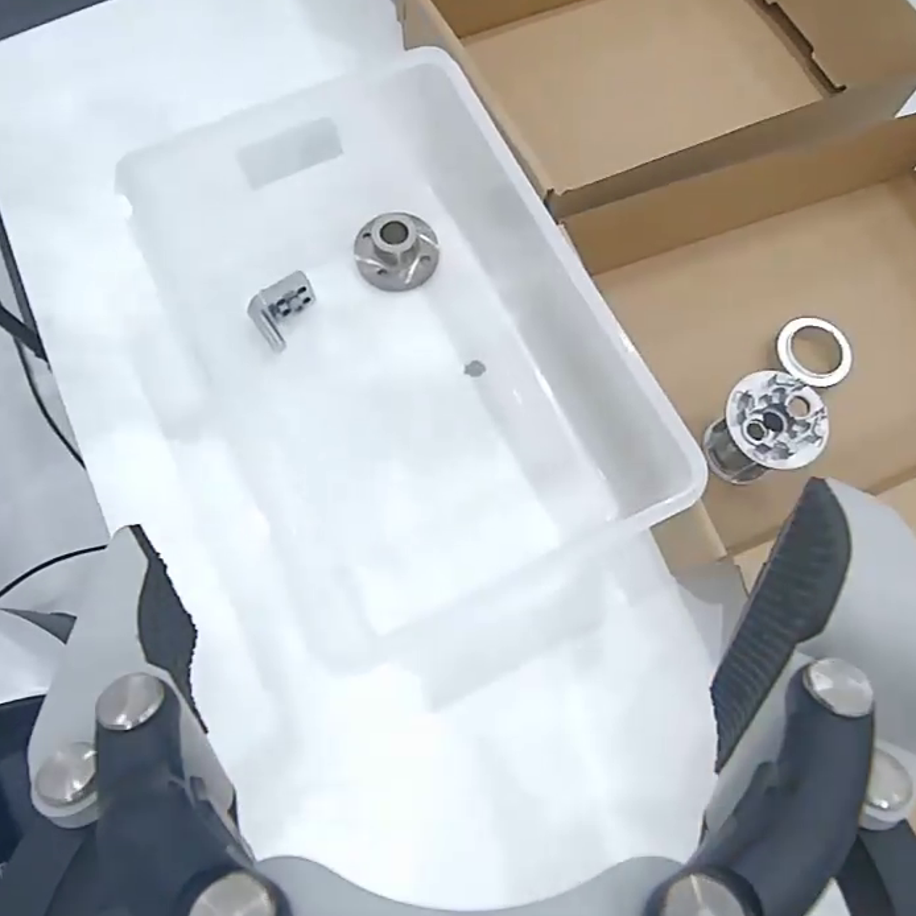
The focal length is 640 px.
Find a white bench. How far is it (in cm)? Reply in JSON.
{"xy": [46, 160], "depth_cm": 44.4}
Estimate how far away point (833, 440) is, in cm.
40.3
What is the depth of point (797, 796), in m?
0.066
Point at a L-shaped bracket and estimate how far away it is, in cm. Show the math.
Location: (279, 310)
Edge pixels: (259, 330), (312, 290)
Span in pixels = √((312 − 259)² + (330 − 290)²) = 66 px
True span ≈ 4.1 cm
Distance from the camera = focal length × true span / span in pixels = 640 × 4.1 / 66 = 39.8 cm
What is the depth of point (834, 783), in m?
0.067
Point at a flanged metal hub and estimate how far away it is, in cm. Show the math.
Location: (393, 250)
Edge pixels: (354, 252), (438, 252)
Span in pixels = 438 − 354 = 84 px
True span ≈ 5.5 cm
Distance from the camera = focal length × true span / span in pixels = 640 × 5.5 / 84 = 41.9 cm
